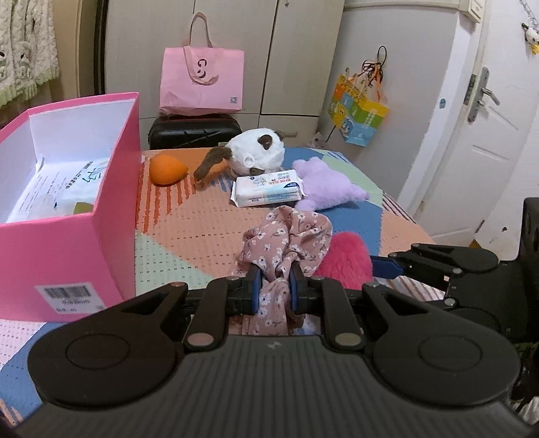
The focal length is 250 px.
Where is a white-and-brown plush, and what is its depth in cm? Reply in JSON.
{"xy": [255, 153], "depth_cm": 31.2}
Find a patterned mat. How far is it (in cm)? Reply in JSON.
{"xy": [189, 236], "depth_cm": 25.6}
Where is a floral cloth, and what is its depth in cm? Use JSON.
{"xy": [286, 236], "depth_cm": 15.5}
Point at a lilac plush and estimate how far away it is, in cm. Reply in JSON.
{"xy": [325, 185], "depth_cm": 31.3}
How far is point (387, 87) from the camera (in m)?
0.820
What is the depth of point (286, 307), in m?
0.123
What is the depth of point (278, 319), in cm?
11.6
